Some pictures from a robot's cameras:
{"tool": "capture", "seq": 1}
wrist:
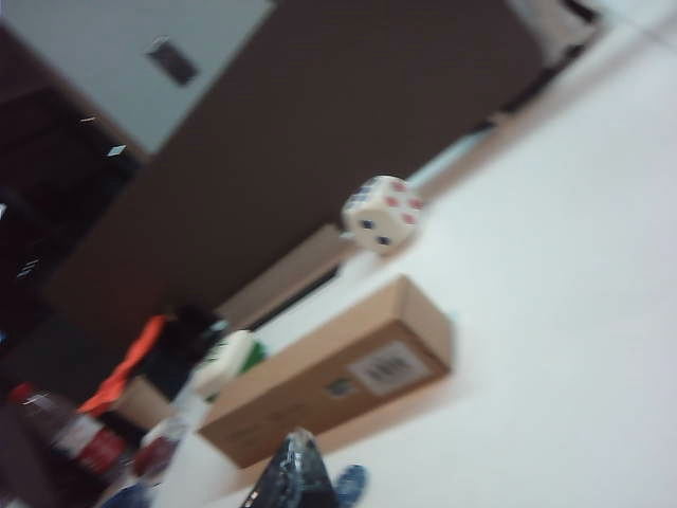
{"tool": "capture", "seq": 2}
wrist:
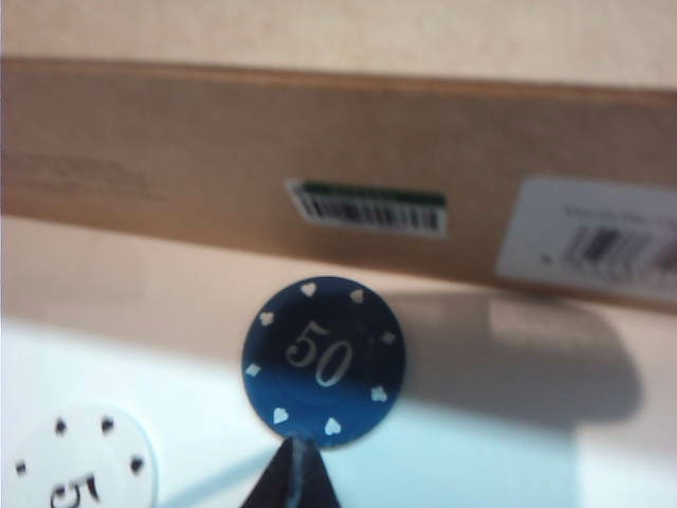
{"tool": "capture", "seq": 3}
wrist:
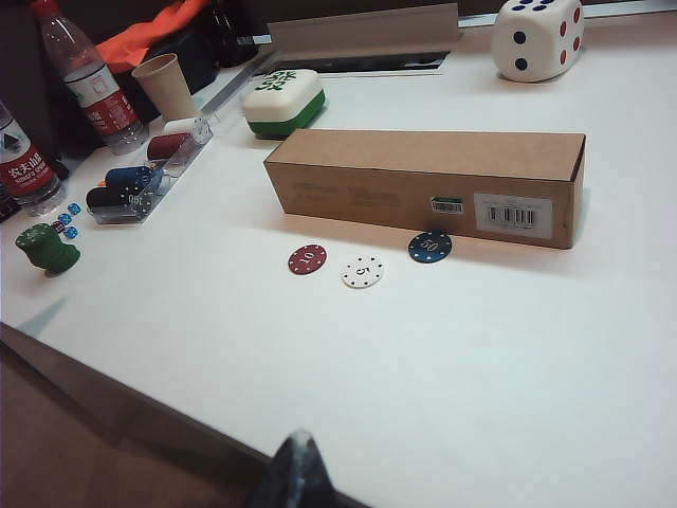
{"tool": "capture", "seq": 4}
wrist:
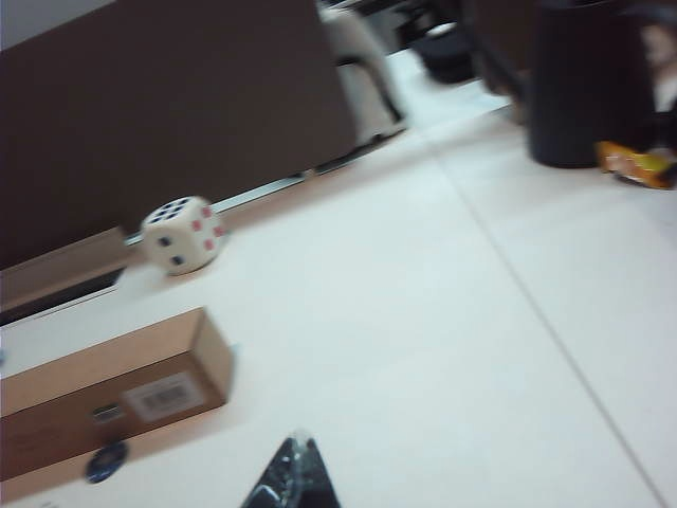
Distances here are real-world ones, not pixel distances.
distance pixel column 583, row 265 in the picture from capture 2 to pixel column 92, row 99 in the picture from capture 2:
8.7 cm.
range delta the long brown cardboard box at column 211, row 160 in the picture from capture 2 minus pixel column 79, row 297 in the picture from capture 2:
-4.8 cm.
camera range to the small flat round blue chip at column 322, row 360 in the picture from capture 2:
11.0 cm.
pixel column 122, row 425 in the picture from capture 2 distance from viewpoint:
11.4 cm.
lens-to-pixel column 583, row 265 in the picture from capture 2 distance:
8.9 cm.
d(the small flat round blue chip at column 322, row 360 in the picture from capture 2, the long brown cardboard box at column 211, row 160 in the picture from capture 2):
5.3 cm.
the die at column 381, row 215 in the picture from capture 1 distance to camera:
63.3 cm.
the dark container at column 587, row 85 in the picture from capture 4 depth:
49.9 cm.
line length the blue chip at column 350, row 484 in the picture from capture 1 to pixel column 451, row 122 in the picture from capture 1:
52.3 cm.
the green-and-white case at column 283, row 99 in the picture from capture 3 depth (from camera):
61.8 cm.
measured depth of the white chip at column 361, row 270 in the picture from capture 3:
43.1 cm.
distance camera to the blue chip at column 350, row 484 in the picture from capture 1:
37.7 cm.
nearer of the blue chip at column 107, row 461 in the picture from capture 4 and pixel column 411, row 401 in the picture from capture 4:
Pixel column 411, row 401 in the picture from capture 4.
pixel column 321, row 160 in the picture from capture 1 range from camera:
78.6 cm.
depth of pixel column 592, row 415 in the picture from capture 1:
27.2 cm.
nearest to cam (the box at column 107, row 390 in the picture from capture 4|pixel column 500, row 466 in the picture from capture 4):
Pixel column 500, row 466 in the picture from capture 4.
